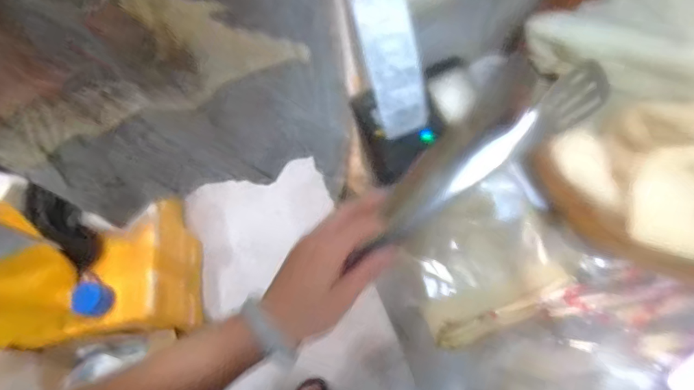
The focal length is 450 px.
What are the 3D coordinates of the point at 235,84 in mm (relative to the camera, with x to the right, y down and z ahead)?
(-134, -134, 559)

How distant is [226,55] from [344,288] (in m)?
0.318

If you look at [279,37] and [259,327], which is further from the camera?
[279,37]

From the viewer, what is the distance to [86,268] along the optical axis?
1218 millimetres

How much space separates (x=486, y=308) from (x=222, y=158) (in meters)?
0.425

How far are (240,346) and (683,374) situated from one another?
0.505 meters

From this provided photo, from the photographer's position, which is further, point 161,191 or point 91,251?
point 91,251

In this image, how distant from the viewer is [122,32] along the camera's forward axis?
46.5 centimetres

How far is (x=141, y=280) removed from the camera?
1211 millimetres

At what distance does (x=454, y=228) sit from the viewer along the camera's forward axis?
0.598m

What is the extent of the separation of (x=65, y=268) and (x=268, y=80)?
823mm

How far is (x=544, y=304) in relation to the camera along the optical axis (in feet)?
1.819

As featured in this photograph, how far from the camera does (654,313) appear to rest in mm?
519

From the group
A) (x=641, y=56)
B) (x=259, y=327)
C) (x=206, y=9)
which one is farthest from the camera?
(x=641, y=56)

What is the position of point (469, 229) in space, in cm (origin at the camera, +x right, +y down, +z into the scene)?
(16.9, 4.7, 59.6)

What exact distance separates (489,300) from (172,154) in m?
0.479

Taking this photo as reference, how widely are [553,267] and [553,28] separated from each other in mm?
306

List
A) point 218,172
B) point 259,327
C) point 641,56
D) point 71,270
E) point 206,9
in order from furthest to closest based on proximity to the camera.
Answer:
point 71,270 > point 218,172 > point 641,56 > point 206,9 > point 259,327

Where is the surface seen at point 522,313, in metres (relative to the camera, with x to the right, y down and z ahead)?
(0.227, 0.153, 0.555)

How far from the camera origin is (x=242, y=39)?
1.672ft

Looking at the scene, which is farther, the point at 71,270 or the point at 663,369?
the point at 71,270

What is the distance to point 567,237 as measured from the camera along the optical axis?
572mm

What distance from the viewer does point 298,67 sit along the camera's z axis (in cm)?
55.8
